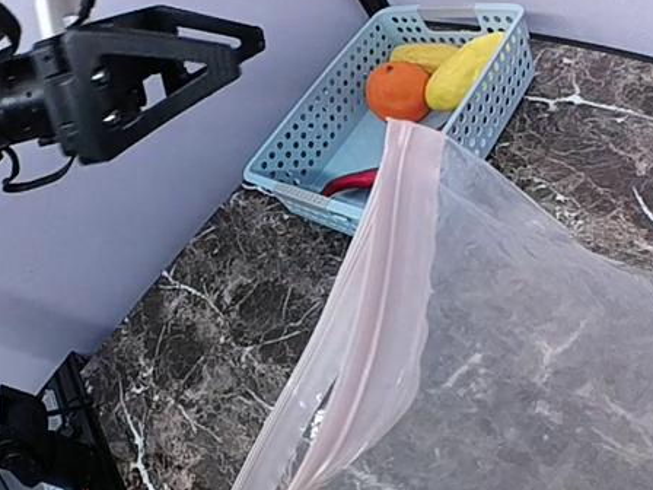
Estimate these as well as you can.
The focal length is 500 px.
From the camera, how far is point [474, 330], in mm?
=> about 380 millimeters
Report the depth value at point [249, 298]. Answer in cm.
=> about 53.5 centimeters
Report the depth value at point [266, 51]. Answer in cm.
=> about 68.5 centimeters
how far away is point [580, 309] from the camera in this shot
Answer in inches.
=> about 13.5 inches
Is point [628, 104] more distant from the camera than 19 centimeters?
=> yes
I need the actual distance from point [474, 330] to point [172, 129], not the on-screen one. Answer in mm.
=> about 474 millimeters
